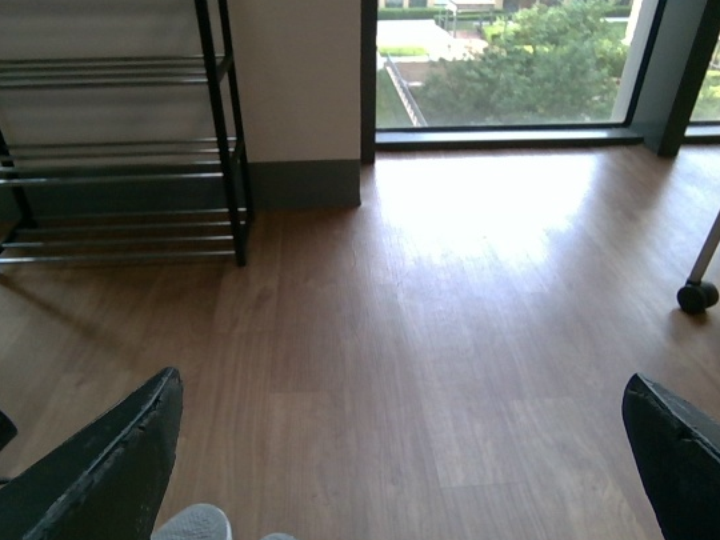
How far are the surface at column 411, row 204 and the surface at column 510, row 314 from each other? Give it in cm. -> 42.7
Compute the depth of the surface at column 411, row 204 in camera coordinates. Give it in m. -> 1.258
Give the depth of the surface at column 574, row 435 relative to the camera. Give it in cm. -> 71.8
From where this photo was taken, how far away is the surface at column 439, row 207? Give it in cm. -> 124.6
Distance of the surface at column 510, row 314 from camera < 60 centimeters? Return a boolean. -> False
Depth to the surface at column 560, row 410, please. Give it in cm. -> 75.5
